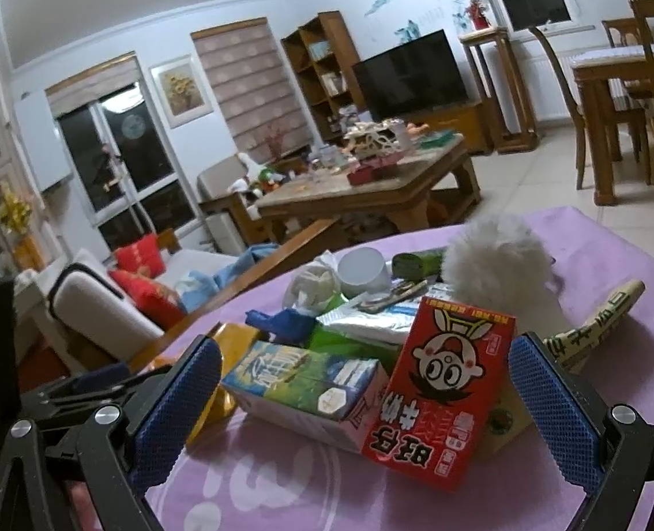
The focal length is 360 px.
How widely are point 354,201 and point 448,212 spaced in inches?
21.90

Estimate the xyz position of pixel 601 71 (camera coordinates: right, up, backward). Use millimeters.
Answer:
(1220, 867, -1067)

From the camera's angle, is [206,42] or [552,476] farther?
[206,42]

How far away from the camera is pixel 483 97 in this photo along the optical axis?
266.2 centimetres

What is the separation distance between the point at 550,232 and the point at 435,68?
3.216m

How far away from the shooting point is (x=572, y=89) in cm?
225.0

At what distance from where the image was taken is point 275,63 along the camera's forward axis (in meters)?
3.853

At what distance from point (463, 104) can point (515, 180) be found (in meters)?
1.131

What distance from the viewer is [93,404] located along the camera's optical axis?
152 mm

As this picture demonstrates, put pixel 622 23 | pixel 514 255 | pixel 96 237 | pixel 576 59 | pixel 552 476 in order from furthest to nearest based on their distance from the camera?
pixel 96 237, pixel 622 23, pixel 576 59, pixel 514 255, pixel 552 476

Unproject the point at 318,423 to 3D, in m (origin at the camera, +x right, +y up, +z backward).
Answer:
(-0.006, -0.087, -0.183)

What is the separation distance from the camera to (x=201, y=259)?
2117 millimetres

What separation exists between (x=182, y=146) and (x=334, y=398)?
3.698 metres

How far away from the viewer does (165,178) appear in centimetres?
327.1

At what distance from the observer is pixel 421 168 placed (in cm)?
170.5

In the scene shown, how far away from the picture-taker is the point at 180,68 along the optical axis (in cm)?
317.3

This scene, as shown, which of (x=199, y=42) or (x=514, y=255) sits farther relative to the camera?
(x=199, y=42)

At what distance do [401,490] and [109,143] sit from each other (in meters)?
3.708

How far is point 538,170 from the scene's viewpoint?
6.938 feet

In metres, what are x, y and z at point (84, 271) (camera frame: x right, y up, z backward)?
(-0.651, -0.025, -0.794)

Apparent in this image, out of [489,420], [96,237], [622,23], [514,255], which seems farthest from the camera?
[96,237]

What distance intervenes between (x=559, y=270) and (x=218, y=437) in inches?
11.56
